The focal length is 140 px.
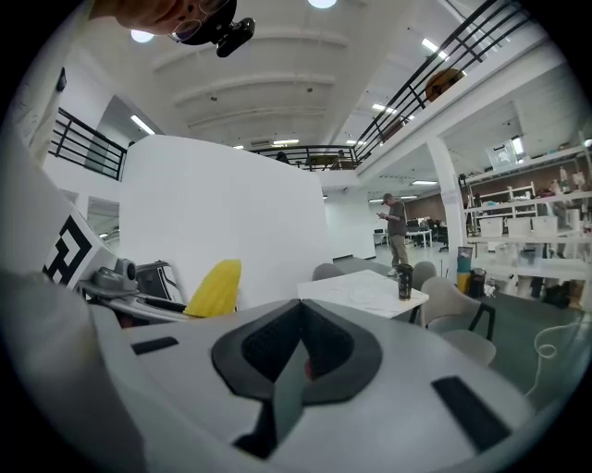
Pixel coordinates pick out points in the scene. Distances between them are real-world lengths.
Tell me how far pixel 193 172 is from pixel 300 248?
2132 millimetres

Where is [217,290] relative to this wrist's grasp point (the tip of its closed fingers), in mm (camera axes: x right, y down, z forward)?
(-73, 3, 13)

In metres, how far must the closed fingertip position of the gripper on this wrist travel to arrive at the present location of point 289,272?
1.985

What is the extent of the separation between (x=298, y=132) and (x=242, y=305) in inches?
291.06

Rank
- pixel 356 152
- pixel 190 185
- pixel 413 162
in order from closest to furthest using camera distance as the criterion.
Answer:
1. pixel 190 185
2. pixel 413 162
3. pixel 356 152

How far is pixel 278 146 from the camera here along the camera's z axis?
6.302 m

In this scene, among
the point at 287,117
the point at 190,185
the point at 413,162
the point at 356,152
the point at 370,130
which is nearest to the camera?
the point at 190,185

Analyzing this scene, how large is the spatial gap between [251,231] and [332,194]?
4003 millimetres

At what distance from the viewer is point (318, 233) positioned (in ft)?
6.856

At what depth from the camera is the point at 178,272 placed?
5.778 feet

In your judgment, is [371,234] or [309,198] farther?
[371,234]

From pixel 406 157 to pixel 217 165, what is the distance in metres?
3.480

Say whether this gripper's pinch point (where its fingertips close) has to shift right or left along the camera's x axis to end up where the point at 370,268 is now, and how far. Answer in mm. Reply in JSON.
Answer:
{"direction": "right", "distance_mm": 1903}

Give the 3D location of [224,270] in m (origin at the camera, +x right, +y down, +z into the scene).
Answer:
(-0.082, 0.040, 0.137)

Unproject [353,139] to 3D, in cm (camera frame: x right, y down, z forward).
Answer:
(253.9, -448.0, 563.9)

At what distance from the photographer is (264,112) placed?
14.517ft

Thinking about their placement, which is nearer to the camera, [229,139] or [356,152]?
[356,152]

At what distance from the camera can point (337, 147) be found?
391.2 cm

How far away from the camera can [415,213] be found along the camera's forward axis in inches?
216.19

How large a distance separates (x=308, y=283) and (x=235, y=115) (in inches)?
258.67

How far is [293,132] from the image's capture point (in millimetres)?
5993

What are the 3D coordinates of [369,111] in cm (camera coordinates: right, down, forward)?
(266.3, -470.2, 400.2)

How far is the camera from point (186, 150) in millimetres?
1819

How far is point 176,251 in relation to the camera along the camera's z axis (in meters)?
1.771

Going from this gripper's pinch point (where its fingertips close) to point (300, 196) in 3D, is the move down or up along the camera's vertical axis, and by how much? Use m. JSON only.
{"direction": "up", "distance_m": 0.616}

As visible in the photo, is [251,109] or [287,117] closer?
[251,109]

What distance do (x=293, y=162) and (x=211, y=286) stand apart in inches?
189.32
